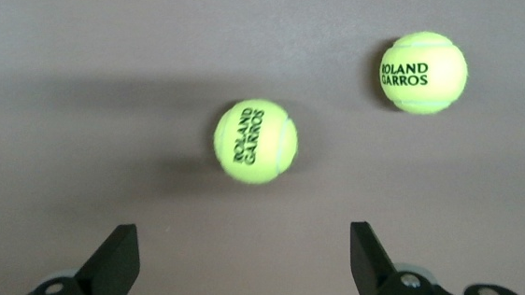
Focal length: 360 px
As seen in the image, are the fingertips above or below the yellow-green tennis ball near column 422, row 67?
below

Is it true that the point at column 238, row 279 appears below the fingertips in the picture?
yes

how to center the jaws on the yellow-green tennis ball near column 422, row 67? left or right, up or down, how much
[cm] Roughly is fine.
right by 13, up by 7

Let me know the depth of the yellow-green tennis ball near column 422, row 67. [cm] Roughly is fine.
28

